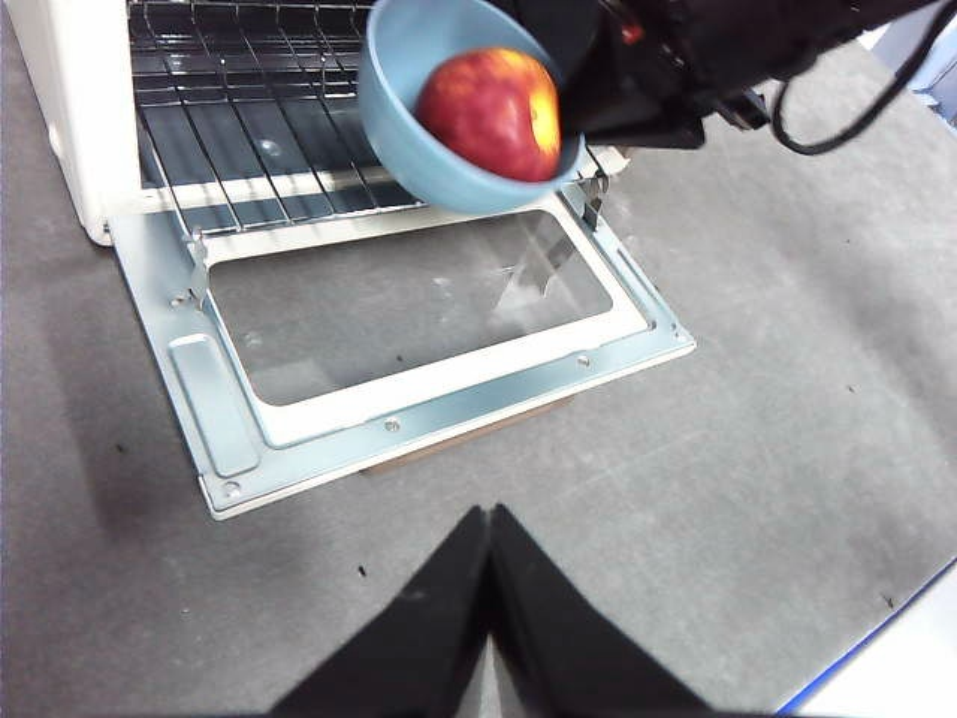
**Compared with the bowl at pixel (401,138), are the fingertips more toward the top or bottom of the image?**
bottom

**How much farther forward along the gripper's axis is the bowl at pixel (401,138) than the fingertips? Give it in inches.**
9.5 in

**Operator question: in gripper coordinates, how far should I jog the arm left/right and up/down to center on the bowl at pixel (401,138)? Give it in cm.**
left: 4.4 cm and up: 5.6 cm

